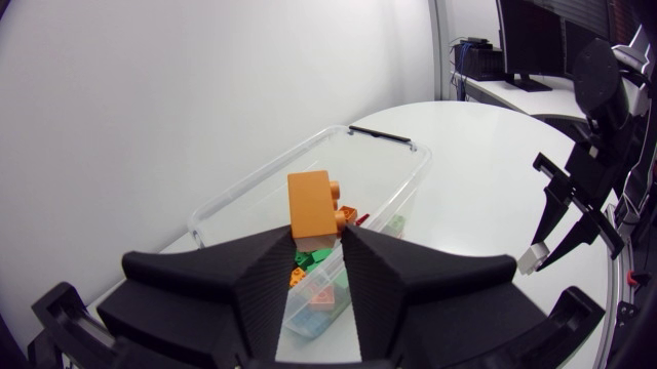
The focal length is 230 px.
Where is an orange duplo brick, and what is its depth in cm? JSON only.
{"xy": [318, 221], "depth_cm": 9.3}
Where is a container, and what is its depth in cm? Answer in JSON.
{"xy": [377, 165], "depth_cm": 35.6}
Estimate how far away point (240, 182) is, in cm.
30.0
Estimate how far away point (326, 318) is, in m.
0.253
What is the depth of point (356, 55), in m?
0.759
